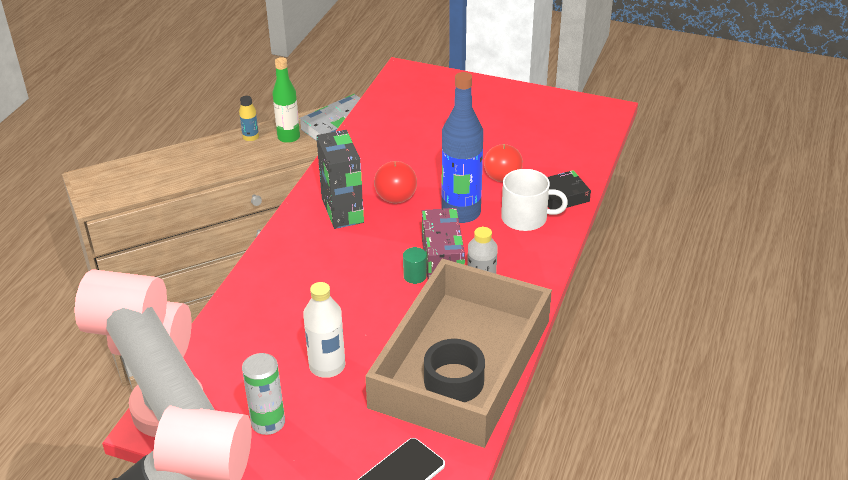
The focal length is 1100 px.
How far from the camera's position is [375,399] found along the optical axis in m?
1.727

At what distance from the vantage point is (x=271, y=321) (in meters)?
1.902

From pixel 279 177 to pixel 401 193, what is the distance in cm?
80.7

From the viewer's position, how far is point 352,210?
6.811 feet

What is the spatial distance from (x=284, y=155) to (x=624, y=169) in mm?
1411

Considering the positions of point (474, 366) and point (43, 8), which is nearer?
point (474, 366)

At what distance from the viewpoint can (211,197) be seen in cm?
278.6

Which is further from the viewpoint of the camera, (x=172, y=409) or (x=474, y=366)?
(x=474, y=366)

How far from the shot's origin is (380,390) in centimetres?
170.8

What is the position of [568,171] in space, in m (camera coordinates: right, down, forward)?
(0.285, -0.135, 2.176)

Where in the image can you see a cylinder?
[414,265]

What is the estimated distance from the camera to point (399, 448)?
167.8 centimetres

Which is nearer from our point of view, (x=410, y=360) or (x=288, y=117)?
(x=410, y=360)

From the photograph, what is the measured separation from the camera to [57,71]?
4.324 metres

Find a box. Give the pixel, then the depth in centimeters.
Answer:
(441, 237), 195.4 centimeters

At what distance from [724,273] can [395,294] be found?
173.8cm

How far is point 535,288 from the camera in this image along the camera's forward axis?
72.85 inches

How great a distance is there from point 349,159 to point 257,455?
58.6 cm

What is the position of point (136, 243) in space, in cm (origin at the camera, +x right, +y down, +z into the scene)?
(-72.1, 0.9, 277.2)
